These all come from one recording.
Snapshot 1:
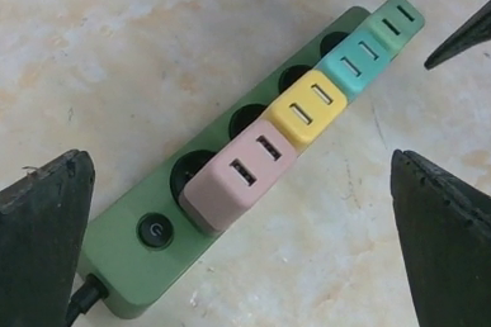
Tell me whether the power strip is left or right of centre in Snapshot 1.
left
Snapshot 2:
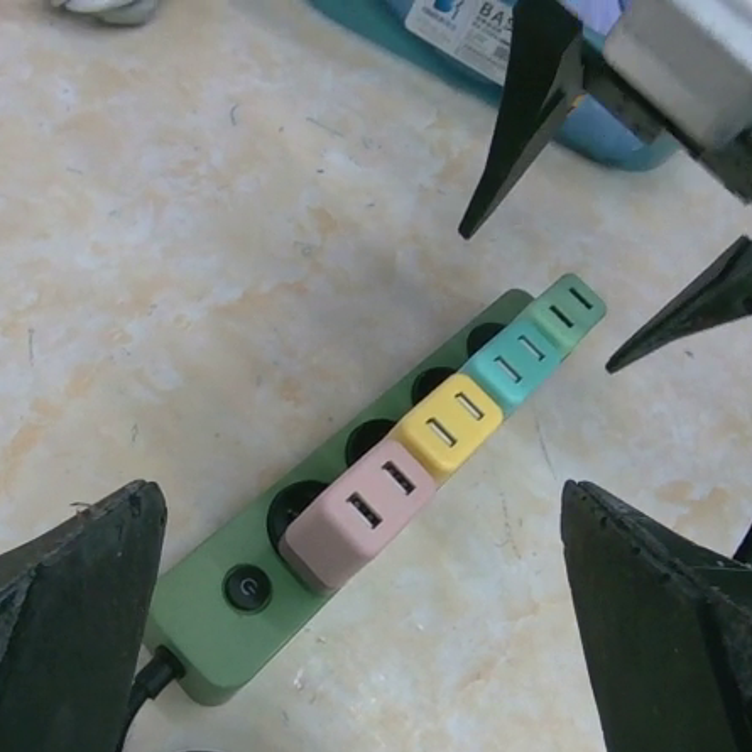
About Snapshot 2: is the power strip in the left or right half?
left
